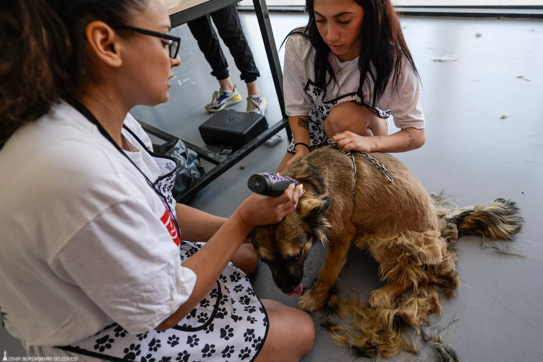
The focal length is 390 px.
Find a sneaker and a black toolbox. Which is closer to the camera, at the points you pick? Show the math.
Sneaker: at (223, 100), depth ≈ 236.7 cm
Black toolbox: at (232, 128), depth ≈ 193.4 cm
Compare the depths: 193.4 < 236.7
Answer: black toolbox
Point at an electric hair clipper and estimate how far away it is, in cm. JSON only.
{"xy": [270, 184], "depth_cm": 88.9}
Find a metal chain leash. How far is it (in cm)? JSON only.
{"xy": [354, 162], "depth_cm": 117.7}
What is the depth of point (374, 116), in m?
1.374
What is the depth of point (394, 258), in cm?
119.5
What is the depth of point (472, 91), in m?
1.946
